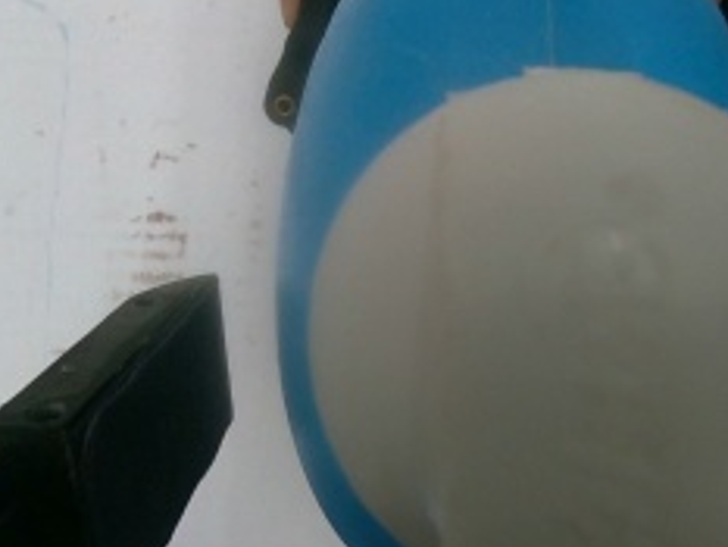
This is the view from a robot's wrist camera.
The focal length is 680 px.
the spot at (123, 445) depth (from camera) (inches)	3.2
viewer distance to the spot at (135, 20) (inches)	15.6
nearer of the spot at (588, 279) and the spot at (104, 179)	spot at (588, 279)
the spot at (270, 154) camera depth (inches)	15.3
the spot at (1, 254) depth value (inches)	16.1
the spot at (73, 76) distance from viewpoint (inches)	15.8
